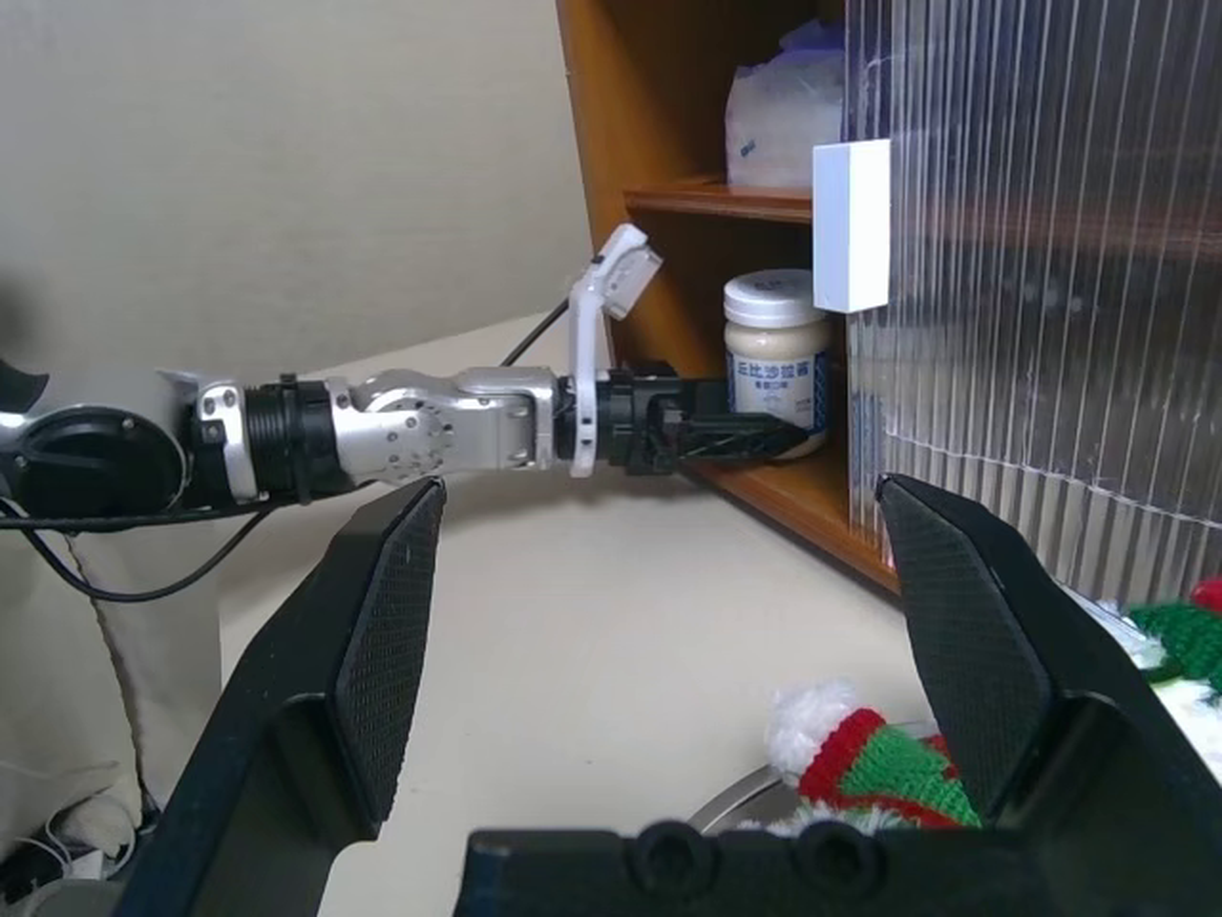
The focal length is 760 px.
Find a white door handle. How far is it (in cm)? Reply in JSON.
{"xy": [854, 224], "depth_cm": 26.0}
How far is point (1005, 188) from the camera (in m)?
0.223
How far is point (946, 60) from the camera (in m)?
0.227
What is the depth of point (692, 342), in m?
0.478
